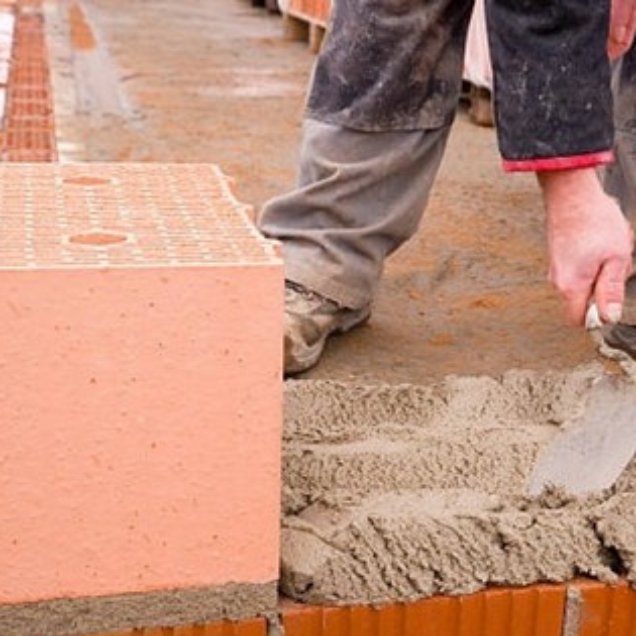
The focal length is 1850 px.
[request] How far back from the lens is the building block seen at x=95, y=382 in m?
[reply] The camera is 1.23 m from the building block seen at x=95, y=382.
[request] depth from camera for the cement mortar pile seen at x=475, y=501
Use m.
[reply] Close to 1.44 m.
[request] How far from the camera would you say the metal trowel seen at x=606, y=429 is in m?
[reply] Somewhere near 1.53 m.
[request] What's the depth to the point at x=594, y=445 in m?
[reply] I'd say 1.52 m.
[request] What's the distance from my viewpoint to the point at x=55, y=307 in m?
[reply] About 1.21 m from the camera.
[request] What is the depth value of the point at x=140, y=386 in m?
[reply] Close to 1.24 m.
